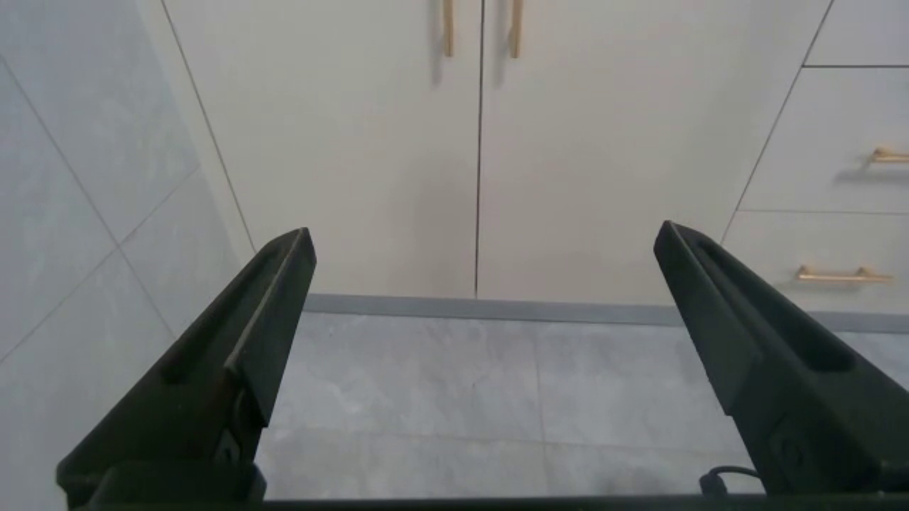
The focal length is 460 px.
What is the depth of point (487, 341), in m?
0.98
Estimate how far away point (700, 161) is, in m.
0.68
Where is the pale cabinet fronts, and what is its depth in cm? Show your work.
Location: (611, 142)
Opposite edges: (481, 148), (758, 153)
Size in the image = sqrt((758 - 481)**2 + (153 - 148)**2) = 277 px
Real size ~ 40.8 cm
Distance = focal length * real size / size in the image = 460 * 40.8 / 277 = 67.8 cm
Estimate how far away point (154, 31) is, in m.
0.61
